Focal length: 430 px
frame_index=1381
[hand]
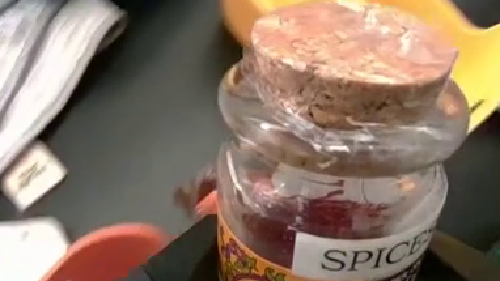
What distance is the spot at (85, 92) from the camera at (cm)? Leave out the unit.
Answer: 23.2
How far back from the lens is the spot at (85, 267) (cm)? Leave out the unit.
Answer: 15.6
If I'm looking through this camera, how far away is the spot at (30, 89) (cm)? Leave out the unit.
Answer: 22.0
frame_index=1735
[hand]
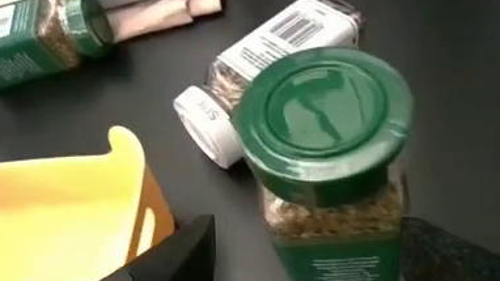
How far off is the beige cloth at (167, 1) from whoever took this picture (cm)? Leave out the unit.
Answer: 32.9
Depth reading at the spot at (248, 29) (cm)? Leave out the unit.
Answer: 30.6
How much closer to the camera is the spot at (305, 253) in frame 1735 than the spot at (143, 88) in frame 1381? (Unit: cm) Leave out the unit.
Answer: 10.8
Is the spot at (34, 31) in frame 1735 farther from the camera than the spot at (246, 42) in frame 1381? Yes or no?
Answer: yes
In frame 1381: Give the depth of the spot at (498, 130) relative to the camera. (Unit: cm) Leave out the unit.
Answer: 26.3
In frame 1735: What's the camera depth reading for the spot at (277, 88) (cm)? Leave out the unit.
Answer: 11.3
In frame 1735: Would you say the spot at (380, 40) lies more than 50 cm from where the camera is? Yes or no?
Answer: no
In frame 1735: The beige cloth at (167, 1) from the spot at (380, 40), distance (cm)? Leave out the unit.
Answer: 16.2
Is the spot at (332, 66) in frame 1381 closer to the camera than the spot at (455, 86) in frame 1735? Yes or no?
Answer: yes
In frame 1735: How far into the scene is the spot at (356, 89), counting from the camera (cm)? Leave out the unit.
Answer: 10.8
